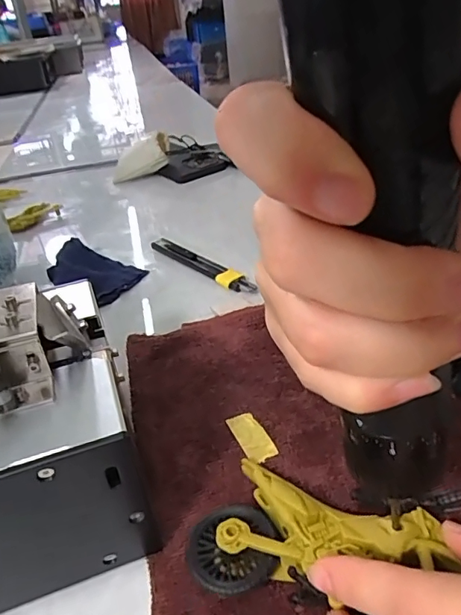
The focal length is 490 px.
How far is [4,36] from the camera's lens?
208.2 cm

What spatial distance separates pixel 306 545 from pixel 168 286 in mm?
266

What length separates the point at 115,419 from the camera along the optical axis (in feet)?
0.604

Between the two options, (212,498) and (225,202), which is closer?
(212,498)

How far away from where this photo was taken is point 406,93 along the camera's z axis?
0.342ft

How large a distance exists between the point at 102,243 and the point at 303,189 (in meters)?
0.428

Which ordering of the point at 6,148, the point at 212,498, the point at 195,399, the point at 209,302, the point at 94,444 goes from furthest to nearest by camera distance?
the point at 6,148 > the point at 209,302 > the point at 195,399 > the point at 212,498 > the point at 94,444

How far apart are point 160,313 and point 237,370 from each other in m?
0.103

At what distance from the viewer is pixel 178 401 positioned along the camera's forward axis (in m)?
0.291

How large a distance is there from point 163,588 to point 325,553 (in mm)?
68

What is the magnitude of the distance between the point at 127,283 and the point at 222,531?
0.266 m

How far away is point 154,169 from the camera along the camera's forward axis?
0.663 metres

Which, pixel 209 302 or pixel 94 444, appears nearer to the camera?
pixel 94 444

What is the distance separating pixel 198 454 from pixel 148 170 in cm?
49.3

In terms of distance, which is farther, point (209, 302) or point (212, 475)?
point (209, 302)

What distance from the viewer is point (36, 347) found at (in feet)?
0.641

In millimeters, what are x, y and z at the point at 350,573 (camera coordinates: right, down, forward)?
(42, 92, 168)

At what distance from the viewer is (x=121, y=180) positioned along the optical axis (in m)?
0.659

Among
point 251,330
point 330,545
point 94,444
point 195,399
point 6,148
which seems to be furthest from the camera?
point 6,148

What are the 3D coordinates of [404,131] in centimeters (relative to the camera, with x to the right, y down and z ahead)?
(3.9, -3.9, 10.8)

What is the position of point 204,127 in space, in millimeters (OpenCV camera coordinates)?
(-65, -455, 1228)

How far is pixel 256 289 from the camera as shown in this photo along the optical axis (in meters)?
0.396

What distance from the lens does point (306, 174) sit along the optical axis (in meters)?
0.101
